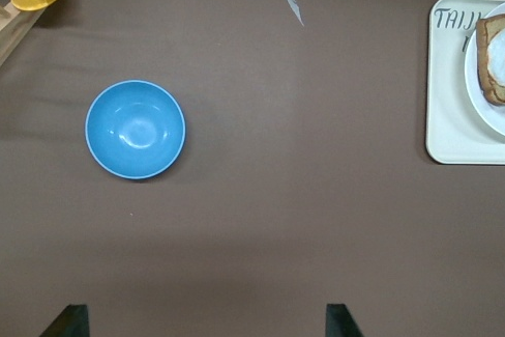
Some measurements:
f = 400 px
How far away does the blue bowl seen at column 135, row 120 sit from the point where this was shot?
roughly 57.9 centimetres

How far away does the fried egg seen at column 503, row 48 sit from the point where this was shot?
roughly 59.5 centimetres

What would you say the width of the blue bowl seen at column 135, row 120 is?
roughly 13.4 centimetres

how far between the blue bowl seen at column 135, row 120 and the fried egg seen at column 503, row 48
roughly 55.8 centimetres

